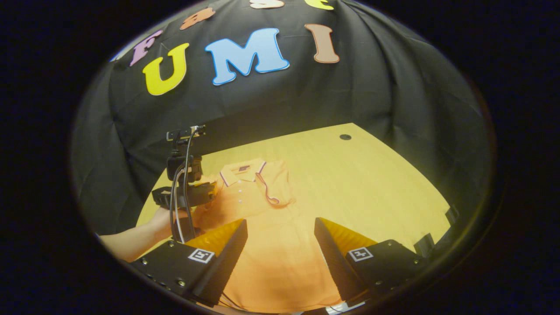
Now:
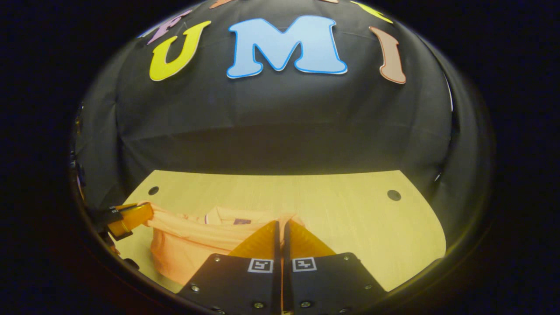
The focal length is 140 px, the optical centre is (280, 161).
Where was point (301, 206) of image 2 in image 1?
[279, 153]
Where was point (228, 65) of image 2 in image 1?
[212, 76]
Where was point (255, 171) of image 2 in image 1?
[246, 141]
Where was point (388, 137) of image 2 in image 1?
[333, 101]
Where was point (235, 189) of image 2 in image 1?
[235, 154]
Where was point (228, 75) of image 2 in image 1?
[214, 83]
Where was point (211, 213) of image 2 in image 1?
[224, 170]
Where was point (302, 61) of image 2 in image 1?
[260, 65]
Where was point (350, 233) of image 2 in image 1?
[313, 161]
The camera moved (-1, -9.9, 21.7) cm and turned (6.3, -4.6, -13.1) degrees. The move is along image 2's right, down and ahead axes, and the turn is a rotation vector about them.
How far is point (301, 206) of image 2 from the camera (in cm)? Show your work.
In image 1: (279, 153)
Lens distortion: too large to triangulate
Estimated depth ≈ 32.7 cm
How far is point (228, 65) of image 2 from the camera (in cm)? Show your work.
In image 1: (212, 76)
Lens distortion: too large to triangulate
Estimated depth ≈ 28.9 cm
